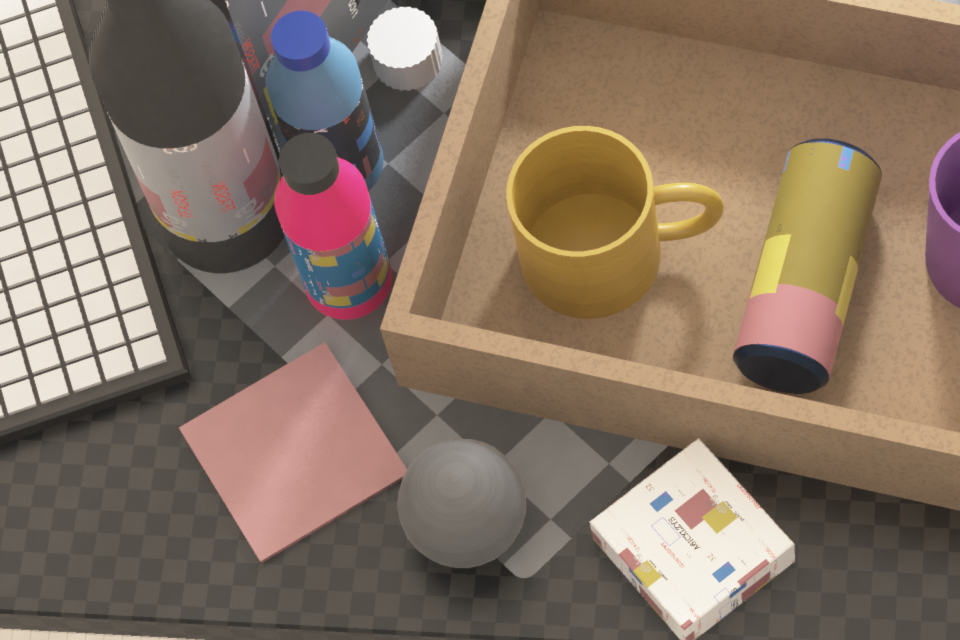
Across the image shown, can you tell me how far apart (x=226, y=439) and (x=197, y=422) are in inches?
0.79

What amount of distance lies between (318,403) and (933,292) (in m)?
0.344

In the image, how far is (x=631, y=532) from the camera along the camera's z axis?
1597 millimetres

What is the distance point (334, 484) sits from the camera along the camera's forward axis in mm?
1653

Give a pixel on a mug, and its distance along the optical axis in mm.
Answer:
[593,212], 1702 mm

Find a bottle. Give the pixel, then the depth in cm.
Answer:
(322, 92), 162.9 cm

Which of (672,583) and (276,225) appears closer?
(672,583)

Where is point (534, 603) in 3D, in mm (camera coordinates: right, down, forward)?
(29, 151, 1615)

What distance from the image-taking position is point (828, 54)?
1719 mm

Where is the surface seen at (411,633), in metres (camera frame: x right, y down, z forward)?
(-0.037, 0.167, 1.617)

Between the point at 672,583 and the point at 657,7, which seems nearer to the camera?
the point at 672,583

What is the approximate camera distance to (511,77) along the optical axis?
1.733m

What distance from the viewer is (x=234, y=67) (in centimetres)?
156.9

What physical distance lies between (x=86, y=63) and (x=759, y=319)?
0.437 m

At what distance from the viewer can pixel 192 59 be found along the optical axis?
5.045ft

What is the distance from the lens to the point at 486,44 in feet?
5.501

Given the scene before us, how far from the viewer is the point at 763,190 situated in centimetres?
170.1

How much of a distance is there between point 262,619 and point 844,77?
45.2 centimetres
